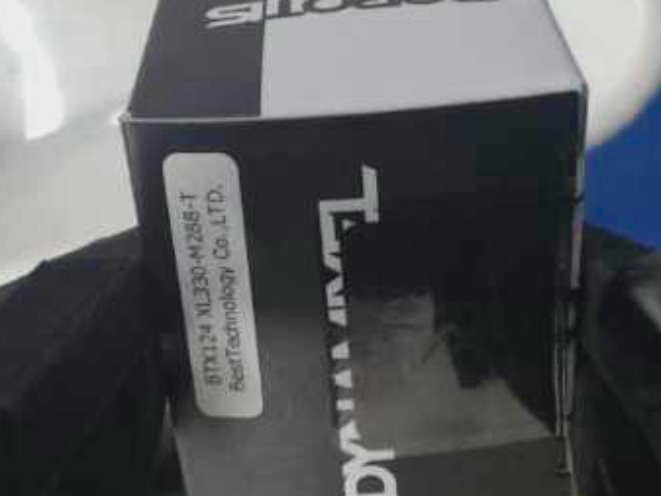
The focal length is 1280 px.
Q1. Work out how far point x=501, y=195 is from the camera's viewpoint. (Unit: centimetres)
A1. The camera is 12.8 cm from point x=501, y=195.

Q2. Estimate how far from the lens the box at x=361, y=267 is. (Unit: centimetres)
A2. That's 13.3 cm.

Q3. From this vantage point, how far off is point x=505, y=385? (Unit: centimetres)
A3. Estimated at 14.1 cm.

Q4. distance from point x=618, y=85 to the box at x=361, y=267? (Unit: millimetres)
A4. 161 mm or so.

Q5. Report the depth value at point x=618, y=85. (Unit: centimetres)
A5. Somewhere near 27.8 cm.

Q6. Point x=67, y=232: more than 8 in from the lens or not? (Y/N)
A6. Y

